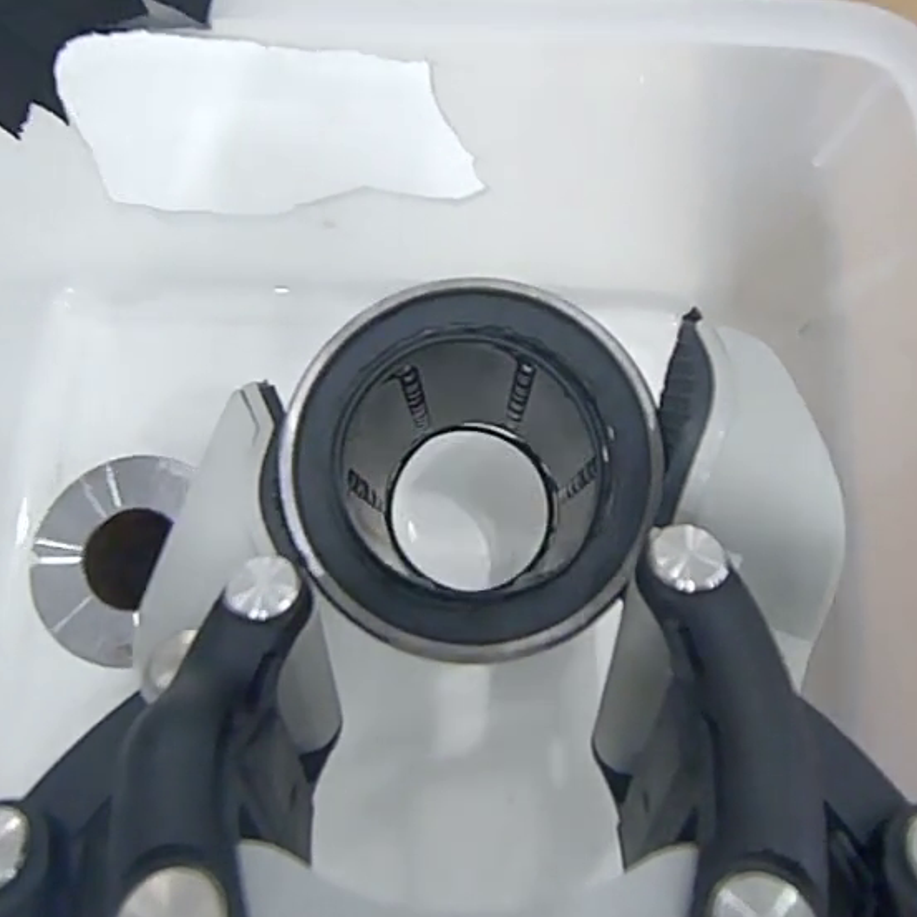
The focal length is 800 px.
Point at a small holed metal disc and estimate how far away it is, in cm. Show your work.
Location: (100, 543)
Edge pixels: (67, 649), (129, 456)
Size in pixels = sqrt((129 - 67)**2 + (649 - 456)**2) = 203 px
Actual size ~ 3.5 cm
Depth = focal length * actual size / size in pixels = 800 * 3.5 / 203 = 13.8 cm
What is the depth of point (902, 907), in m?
0.065
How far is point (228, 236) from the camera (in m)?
0.188
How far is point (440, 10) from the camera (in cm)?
12.2
